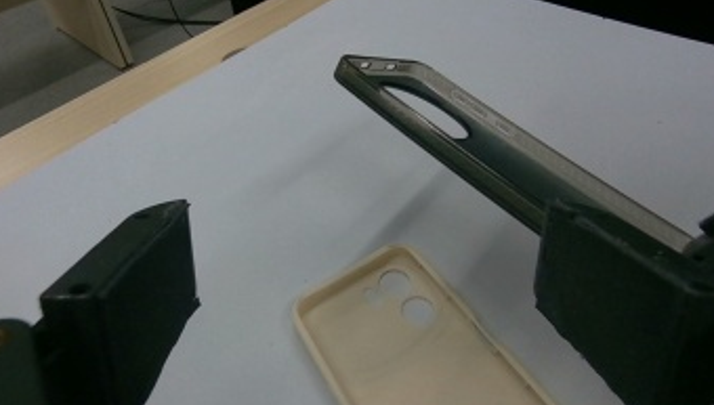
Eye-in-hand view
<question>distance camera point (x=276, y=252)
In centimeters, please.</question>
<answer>28.3 cm.</answer>
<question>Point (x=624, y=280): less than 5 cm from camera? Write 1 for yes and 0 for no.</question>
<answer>0</answer>
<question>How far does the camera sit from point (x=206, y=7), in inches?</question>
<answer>72.8 in.</answer>
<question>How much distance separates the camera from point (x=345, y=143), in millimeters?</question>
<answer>348 mm.</answer>
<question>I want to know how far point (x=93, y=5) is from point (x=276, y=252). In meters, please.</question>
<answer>1.569 m.</answer>
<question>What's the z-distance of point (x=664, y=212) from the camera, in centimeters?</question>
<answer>30.2 cm.</answer>
